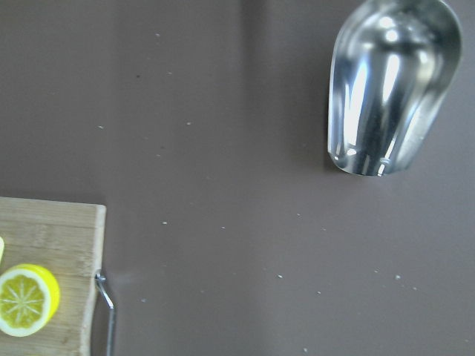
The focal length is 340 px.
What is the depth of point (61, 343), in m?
0.308
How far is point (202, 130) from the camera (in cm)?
32.1
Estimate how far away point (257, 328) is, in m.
0.312
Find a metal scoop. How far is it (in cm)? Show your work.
Location: (398, 50)
Edge pixels: (330, 84), (447, 90)
Size in pixels = √((447 − 330)² + (90 − 84)²) = 117 px
Actual size ≈ 9.2 cm
Depth = focal length × actual size / size in pixels = 340 × 9.2 / 117 = 26.7 cm
